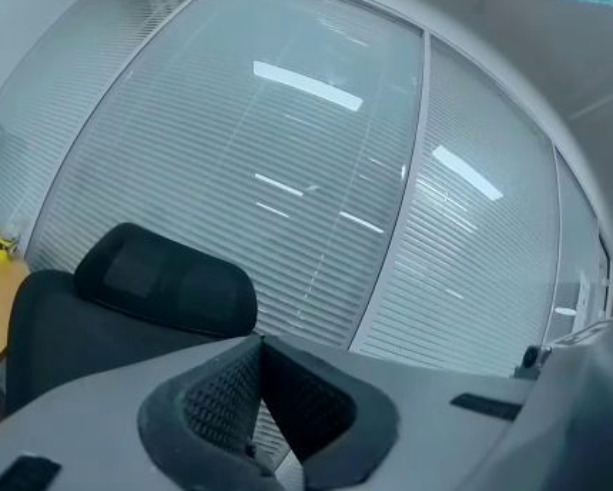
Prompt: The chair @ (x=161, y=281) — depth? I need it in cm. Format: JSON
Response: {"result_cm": 33.2}

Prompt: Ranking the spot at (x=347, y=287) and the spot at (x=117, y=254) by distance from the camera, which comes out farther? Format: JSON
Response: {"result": "spot at (x=347, y=287)"}

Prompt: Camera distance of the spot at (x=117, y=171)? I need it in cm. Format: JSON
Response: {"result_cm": 45.2}

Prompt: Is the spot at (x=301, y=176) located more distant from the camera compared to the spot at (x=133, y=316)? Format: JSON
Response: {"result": true}

